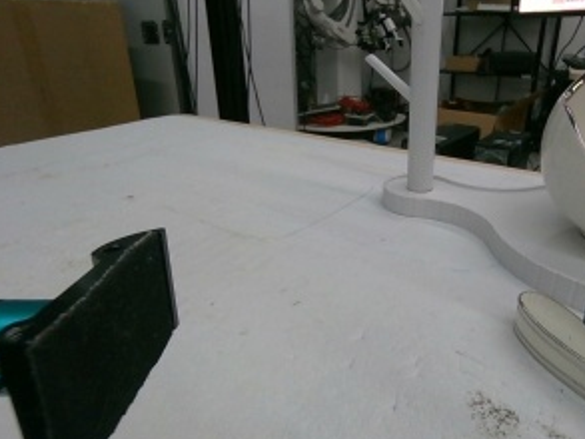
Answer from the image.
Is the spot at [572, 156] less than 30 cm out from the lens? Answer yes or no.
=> yes
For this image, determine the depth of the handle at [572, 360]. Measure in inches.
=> 6.3 in
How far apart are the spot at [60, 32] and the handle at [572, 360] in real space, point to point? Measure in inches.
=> 80.1 in
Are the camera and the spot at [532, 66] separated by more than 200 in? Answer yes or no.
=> no
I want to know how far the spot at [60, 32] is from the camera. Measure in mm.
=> 1759 mm
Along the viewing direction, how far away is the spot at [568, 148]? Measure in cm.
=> 21.1 cm
